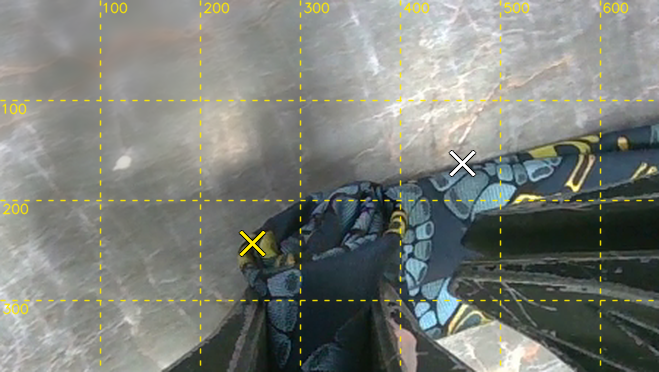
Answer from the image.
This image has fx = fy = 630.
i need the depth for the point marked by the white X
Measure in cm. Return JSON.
{"estimate_cm": 21.8}

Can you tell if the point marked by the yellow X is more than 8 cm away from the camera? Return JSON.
{"estimate": true}

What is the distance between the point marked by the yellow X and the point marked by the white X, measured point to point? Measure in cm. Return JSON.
{"estimate_cm": 9.9}

